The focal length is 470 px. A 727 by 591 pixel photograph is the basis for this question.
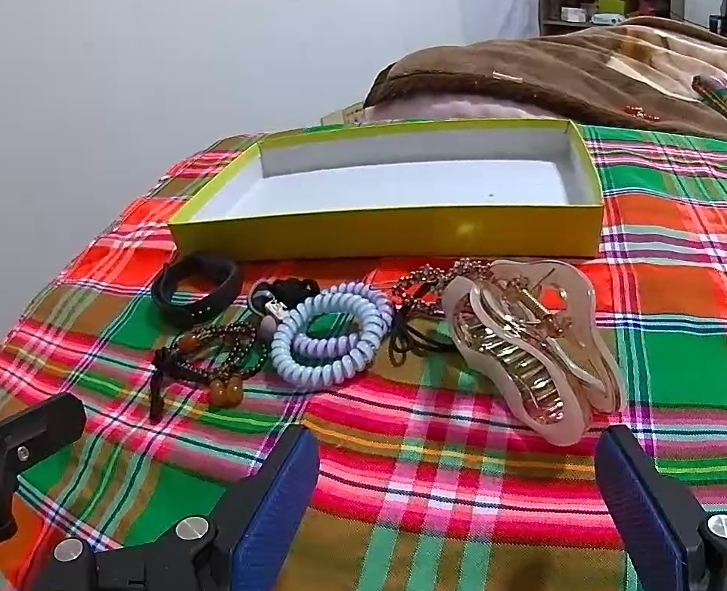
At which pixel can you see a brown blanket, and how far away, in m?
(609,79), 0.582 m

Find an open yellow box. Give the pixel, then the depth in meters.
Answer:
(382, 241), 0.271 meters

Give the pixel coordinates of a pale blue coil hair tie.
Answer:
[329, 340]

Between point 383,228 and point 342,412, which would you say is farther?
point 383,228

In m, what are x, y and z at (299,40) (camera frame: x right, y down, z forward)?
(-0.203, -0.696, 1.144)

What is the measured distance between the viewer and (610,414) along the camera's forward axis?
6.24 inches

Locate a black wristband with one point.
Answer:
(197, 290)

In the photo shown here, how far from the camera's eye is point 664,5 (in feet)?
4.973

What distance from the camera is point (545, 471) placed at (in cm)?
14.9

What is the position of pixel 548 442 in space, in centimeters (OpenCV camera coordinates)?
(6.8, 5.5, 15.8)

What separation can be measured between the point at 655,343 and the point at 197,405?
218 mm

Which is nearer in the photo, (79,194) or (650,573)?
(650,573)

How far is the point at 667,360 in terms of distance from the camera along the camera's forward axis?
17.0 cm

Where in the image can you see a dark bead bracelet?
[208,359]

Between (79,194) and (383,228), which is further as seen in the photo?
(79,194)

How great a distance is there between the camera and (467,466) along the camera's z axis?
15.8 cm

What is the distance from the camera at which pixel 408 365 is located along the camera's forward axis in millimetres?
204

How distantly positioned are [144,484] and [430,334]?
15.0 cm

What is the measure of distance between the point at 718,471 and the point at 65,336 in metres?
0.386

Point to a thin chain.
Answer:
[435,279]

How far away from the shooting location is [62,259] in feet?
2.856

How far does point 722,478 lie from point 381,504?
125 mm

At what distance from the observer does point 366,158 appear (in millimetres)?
396
